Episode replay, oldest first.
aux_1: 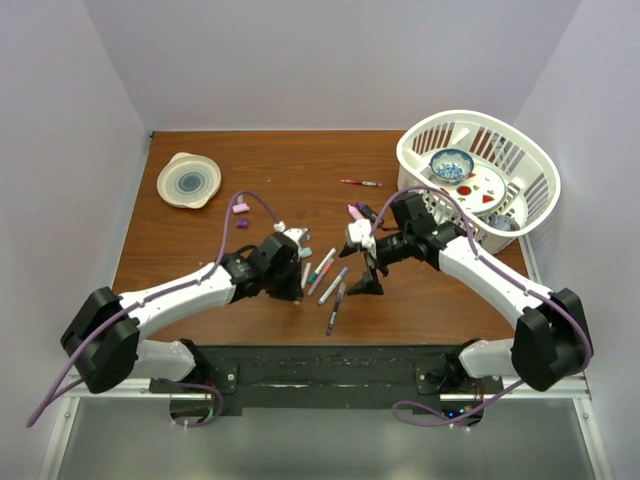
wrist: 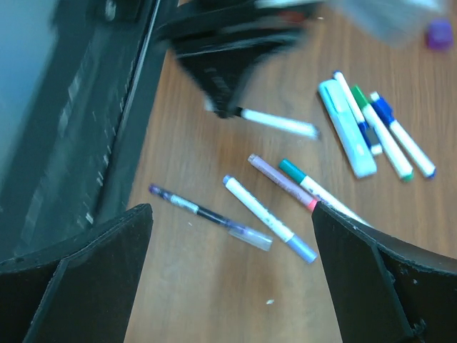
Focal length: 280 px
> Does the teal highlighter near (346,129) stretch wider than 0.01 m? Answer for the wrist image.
Yes.
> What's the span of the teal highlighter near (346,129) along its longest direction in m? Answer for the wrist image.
0.118
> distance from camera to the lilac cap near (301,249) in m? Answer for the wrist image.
0.277
